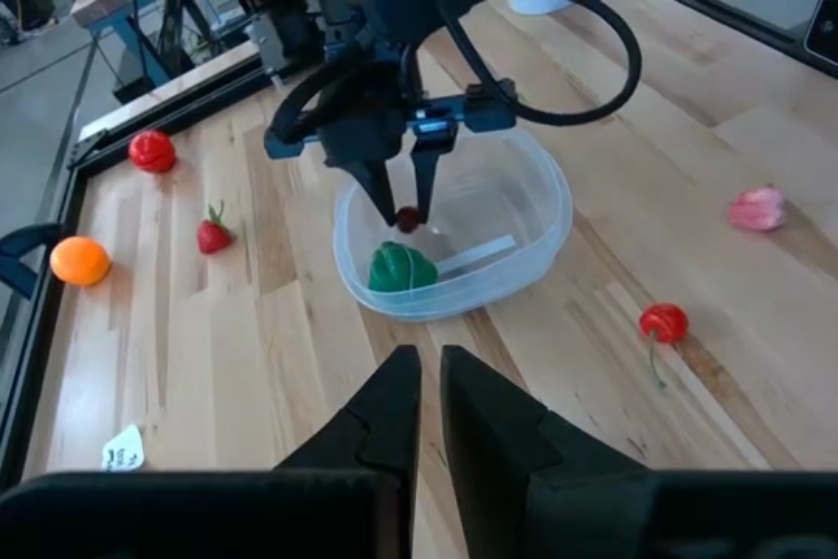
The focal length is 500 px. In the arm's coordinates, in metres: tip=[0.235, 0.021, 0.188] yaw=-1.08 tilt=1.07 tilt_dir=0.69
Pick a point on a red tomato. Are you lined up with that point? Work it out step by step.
Red tomato: at (661, 319)
Going straight down, the gripper lands at: (548, 557)
Offset right in the picture ≈ 0.090 m
Offset up in the picture ≈ 0.115 m
Picture right, in the arm's axes = (cos(yaw), sin(yaw)) = (cos(-1.08), sin(-1.08)) = (0.471, -0.882)
Picture up, in the arm's axes = (-sin(yaw), cos(yaw)) = (0.882, 0.471)
Move = offset right × picture right + offset up × picture up = 0.090 × (0.471, -0.882) + 0.115 × (0.882, 0.471) = (0.144, -0.025) m
Goal = tip + move = (0.235, 0.021) + (0.144, -0.025) = (0.379, -0.004) m
Distance to move = √(0.144² + (-0.025)²) = 0.146 m
Lined up (within 0.02 m)? 0.146 ≥ 0.02, so no
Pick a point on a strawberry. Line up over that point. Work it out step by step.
Strawberry: at (213, 233)
Going straight down, the gripper lands at: (548, 557)
Offset right in the picture ≈ -0.261 m
Offset up in the picture ≈ 0.295 m
Picture right, in the arm's axes = (cos(yaw), sin(yaw)) = (cos(-1.08), sin(-1.08)) = (0.471, -0.882)
Picture up, in the arm's axes = (-sin(yaw), cos(yaw)) = (0.882, 0.471)
Move = offset right × picture right + offset up × picture up = -0.261 × (0.471, -0.882) + 0.295 × (0.882, 0.471) = (0.137, 0.369) m
Goal = tip + move = (0.235, 0.021) + (0.137, 0.369) = (0.372, 0.390) m
Distance to move = √(0.137² + 0.369²) = 0.394 m
Lined up before moving (within 0.02 m)? 0.394 ≥ 0.02, so no
